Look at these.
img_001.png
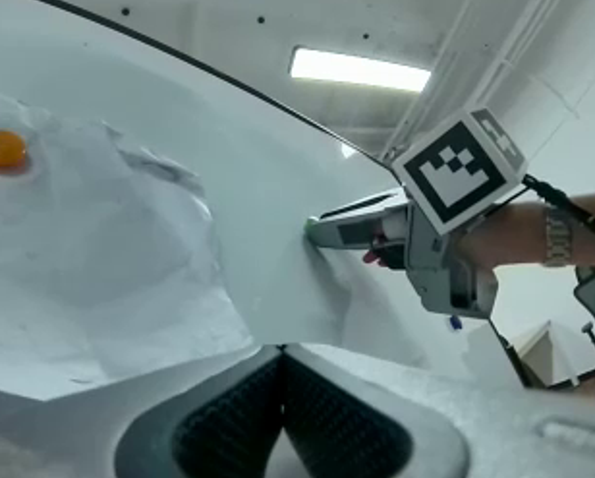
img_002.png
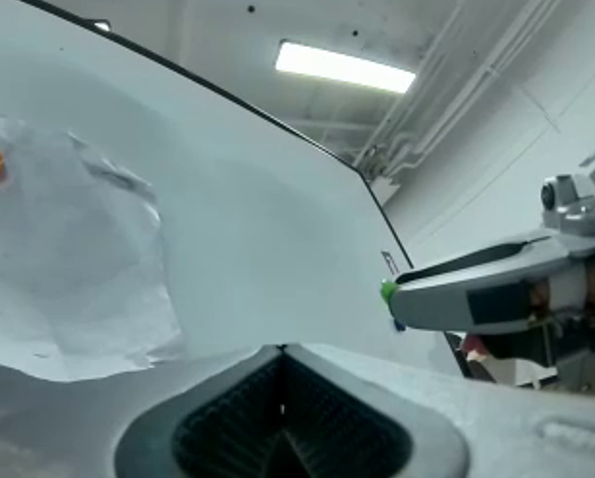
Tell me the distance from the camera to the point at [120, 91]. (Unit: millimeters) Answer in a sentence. The camera is separated from the point at [120, 91] by 286 mm.
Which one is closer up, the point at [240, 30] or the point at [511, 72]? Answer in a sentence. When the point at [240, 30] and the point at [511, 72] are compared by distance to the camera, the closer is the point at [240, 30].
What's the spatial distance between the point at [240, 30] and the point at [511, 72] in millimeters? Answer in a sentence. The Euclidean distance from the point at [240, 30] to the point at [511, 72] measures 2836 mm.
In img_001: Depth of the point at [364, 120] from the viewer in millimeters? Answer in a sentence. In camera coordinates, the point at [364, 120] has a depth of 3287 mm.
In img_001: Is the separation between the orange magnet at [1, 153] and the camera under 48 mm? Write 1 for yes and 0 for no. 0
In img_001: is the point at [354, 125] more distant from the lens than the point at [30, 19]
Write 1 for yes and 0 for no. 1
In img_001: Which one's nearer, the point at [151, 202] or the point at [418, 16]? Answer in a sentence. Of the point at [151, 202] and the point at [418, 16], the camera is closer to the point at [151, 202].
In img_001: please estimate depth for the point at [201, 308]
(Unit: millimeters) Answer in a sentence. The scene depth at the point at [201, 308] is 167 mm.
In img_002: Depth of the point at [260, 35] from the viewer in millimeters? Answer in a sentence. The distance between the camera and the point at [260, 35] comes out to 2196 mm.
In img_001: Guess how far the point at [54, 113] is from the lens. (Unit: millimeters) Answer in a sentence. The range from the camera to the point at [54, 113] is 167 mm.
